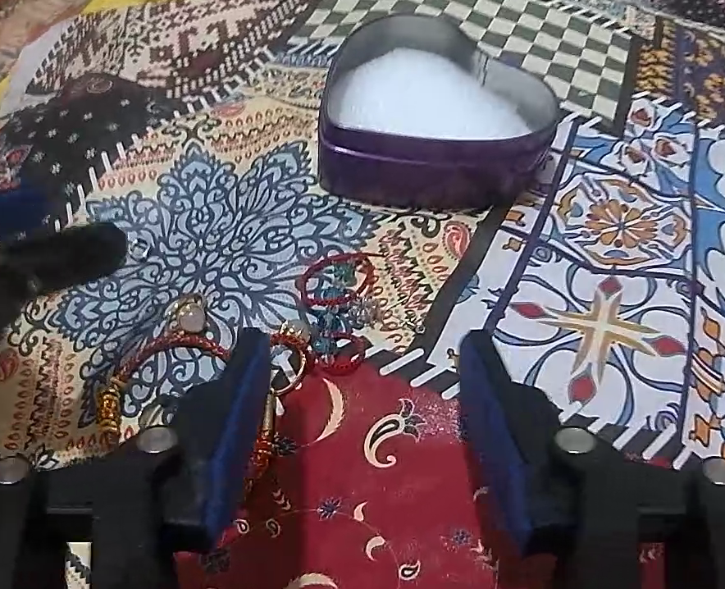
- Taking 0.071 m as the threshold, is the spot at pixel (617,361) beyond it from the camera? (yes/no)
= Yes.
- closer one? the spot at pixel (536,65) / the spot at pixel (638,205)
= spot at pixel (638,205)
- How far off is the spot at pixel (661,493) from whoever took this picture (metres)? Round it. Digits only.
= 0.07
- Please give distance of the spot at pixel (638,205) from the spot at pixel (536,65). (in metres) Round it. Digits only.
= 0.10
- quick q: the spot at pixel (101,563) under 0.03 m from the cam? (yes/no)
= No.
- Can you tell how far the spot at pixel (686,119) is from the camera (metres)? Round it. Digits only.
= 0.22
- the depth at the spot at pixel (270,271) (metres)? Round it. Digits only.
= 0.18
- how far is the spot at pixel (617,361) from the spot at pixel (270,271) in real life
(in metres) Round it. Digits only.
= 0.12
